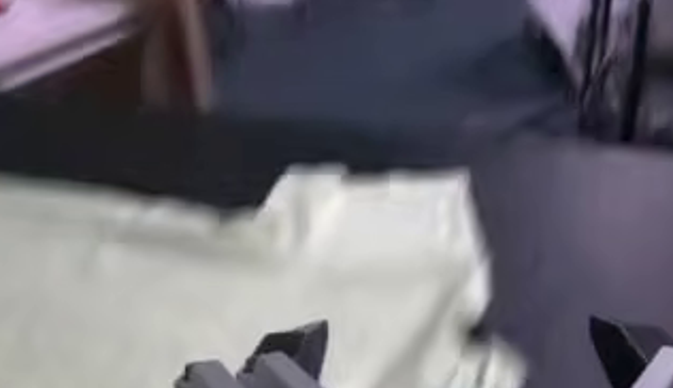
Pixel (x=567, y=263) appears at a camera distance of 483 mm.
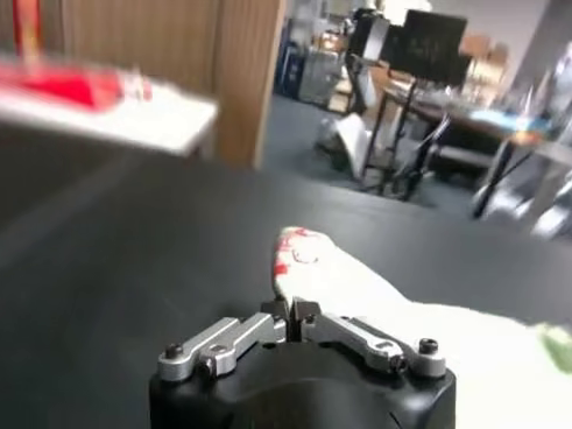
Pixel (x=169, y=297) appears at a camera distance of 309 mm.
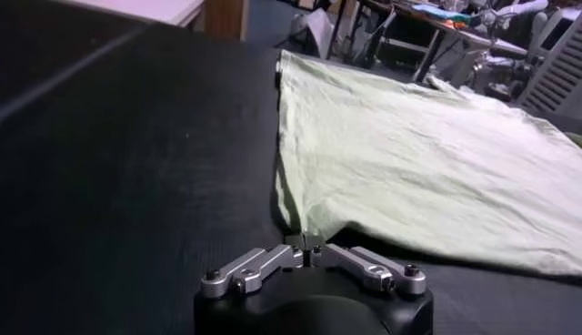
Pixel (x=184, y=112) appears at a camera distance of 339 mm.
